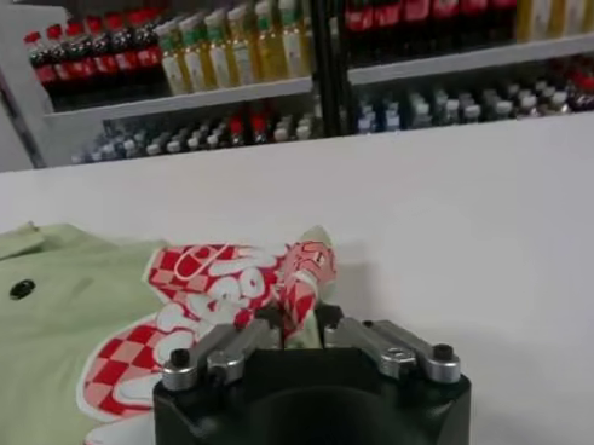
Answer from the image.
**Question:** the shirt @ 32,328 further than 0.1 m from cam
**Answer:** yes

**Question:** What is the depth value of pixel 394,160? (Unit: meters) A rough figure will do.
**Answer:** Around 0.39 m.

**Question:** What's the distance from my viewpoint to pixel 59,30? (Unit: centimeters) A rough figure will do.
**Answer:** Around 122 cm.

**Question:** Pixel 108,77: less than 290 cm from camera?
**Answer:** yes

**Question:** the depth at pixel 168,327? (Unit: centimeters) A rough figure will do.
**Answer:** Around 25 cm.

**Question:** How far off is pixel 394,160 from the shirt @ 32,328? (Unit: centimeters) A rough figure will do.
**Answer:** I get 33 cm.

